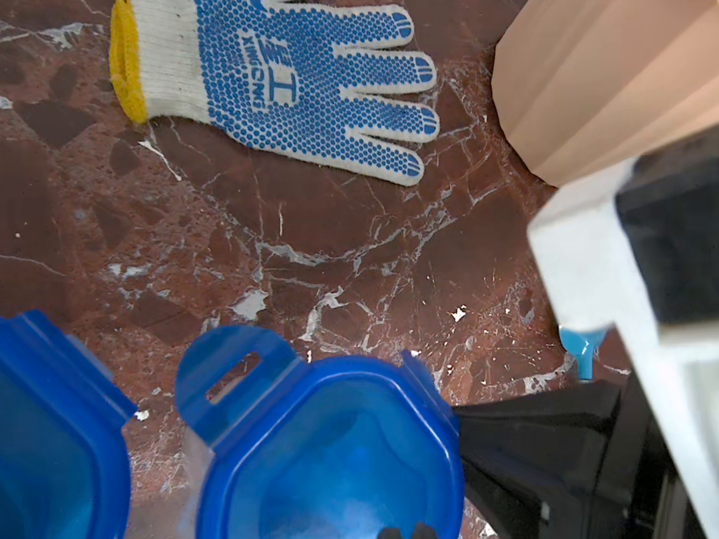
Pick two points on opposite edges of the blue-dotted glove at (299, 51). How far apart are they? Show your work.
True size ≈ 21.4 cm
Edge pixels: (113, 8), (435, 83)
Size in pixels = sqrt((435 - 113)^2 + (83 - 8)^2) = 331 px
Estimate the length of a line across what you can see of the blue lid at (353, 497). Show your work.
True size ≈ 8.3 cm
Edge pixels: (199, 509), (462, 489)
Size in pixels = sqrt((462 - 199)^2 + (509 - 489)^2) = 264 px
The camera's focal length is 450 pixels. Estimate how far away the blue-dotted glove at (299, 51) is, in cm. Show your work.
Distance from the camera = focal length * true size / size in pixels = 450 * 21.4 / 331 = 29.1 cm
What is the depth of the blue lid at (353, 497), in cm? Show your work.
Distance from the camera = focal length * true size / size in pixels = 450 * 8.3 / 264 = 14.1 cm
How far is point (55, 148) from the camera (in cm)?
22.9
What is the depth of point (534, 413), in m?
0.16
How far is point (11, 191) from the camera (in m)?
0.22
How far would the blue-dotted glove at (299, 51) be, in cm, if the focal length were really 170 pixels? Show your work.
Distance from the camera = focal length * true size / size in pixels = 170 * 21.4 / 331 = 11.0 cm
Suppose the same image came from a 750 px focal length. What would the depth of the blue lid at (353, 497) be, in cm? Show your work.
Distance from the camera = focal length * true size / size in pixels = 750 * 8.3 / 264 = 23.6 cm
